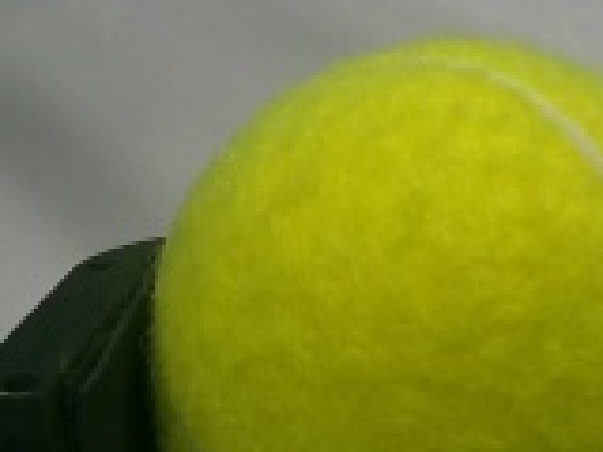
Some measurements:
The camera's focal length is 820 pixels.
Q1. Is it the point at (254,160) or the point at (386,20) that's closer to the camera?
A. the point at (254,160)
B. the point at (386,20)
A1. A

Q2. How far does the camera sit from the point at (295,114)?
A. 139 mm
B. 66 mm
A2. B

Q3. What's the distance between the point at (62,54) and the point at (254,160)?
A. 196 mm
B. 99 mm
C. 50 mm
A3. A

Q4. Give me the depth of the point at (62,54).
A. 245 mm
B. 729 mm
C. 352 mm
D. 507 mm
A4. A

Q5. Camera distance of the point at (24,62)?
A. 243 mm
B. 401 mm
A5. A

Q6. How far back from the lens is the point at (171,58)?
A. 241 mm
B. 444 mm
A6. A

